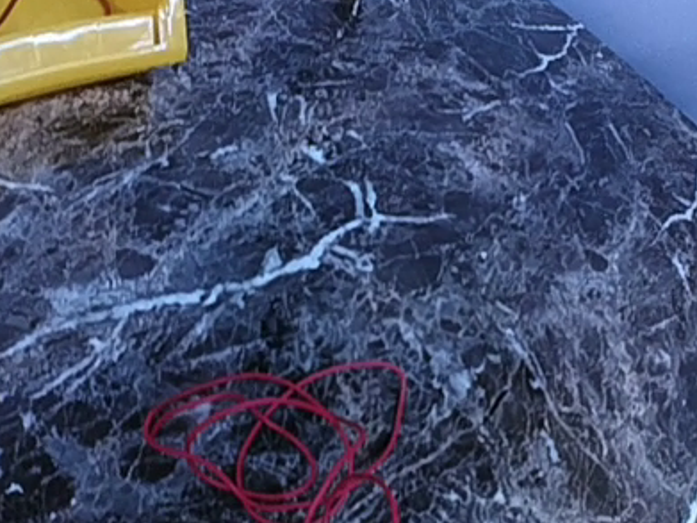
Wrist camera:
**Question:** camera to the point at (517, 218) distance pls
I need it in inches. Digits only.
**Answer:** 13.1

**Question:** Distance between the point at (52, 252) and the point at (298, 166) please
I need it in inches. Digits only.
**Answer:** 5.0

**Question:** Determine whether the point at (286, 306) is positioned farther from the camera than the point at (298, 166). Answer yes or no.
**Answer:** No

